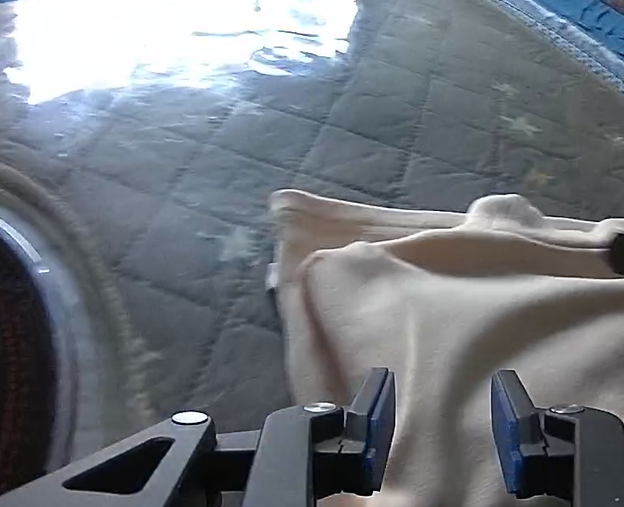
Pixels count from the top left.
the point at (622,308) z distance from camera: 23.3 cm
range offset the point at (546,131) behind the point at (256,127): 5.5 cm
distance from camera to the point at (169,466): 8.3 cm
viewer distance to the point at (606,131): 42.0 cm
range to the point at (338,244): 26.4 cm
the point at (622,308) distance from the point at (256,127): 22.4 cm
